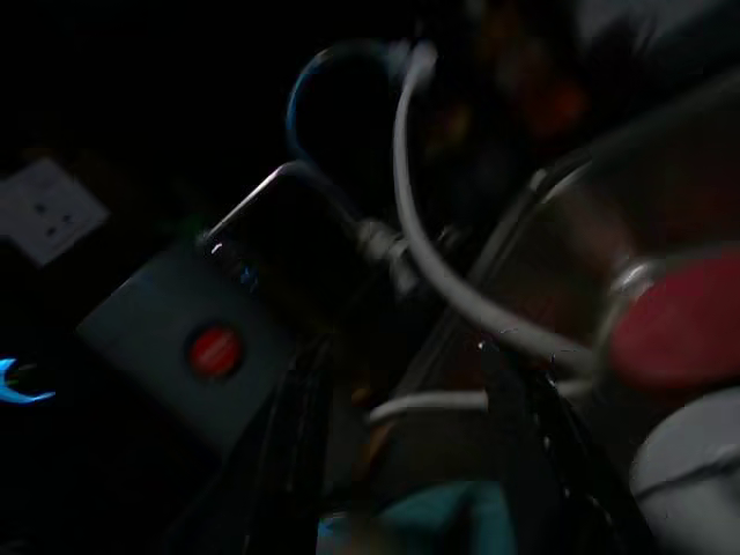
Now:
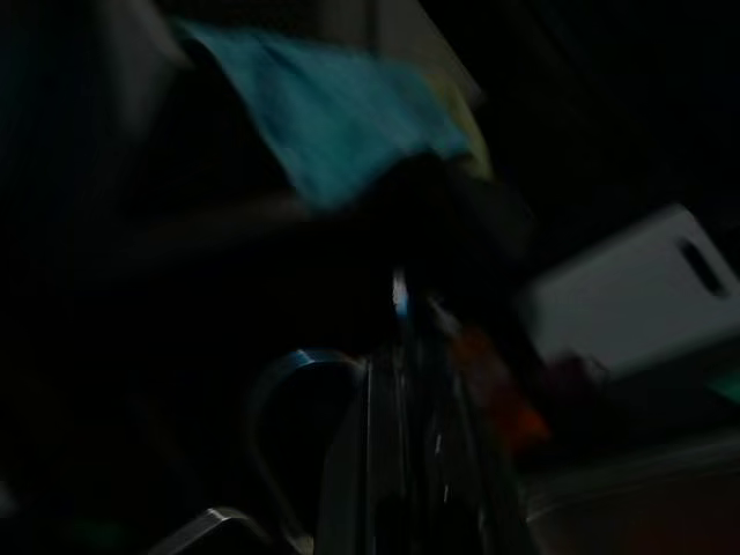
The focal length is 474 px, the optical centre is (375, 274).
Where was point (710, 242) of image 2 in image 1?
out of view
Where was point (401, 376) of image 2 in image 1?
on the gripper
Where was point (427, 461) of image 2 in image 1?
on the gripper
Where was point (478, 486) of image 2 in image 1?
on the gripper
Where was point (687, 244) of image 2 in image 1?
out of view
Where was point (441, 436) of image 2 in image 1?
on the gripper
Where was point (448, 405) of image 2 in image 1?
on the gripper
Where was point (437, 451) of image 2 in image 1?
on the gripper
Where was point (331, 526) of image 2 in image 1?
on the gripper
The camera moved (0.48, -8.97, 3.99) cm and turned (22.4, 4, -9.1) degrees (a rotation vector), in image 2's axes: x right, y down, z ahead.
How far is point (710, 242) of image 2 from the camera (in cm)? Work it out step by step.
In image 1: out of view, so can't triangulate
Depth by eye ≈ 65.1 cm
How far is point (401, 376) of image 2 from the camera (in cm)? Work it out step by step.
In image 1: it moves with the camera, so can't triangulate
Depth by eye ≈ 9.4 cm
